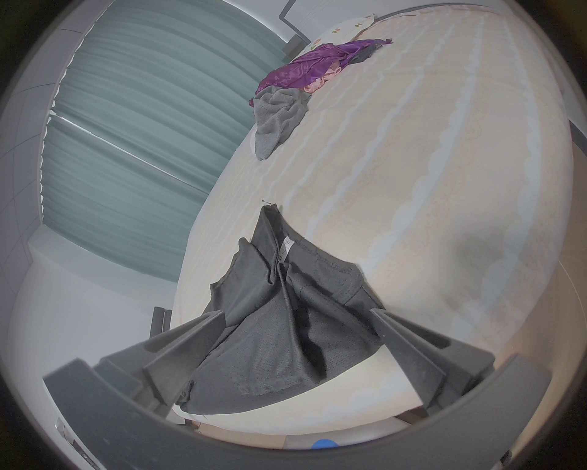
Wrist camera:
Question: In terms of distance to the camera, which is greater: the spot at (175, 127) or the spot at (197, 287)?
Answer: The spot at (175, 127)

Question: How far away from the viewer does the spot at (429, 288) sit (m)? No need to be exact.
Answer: 0.08 metres

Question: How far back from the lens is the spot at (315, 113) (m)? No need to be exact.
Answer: 0.29 metres

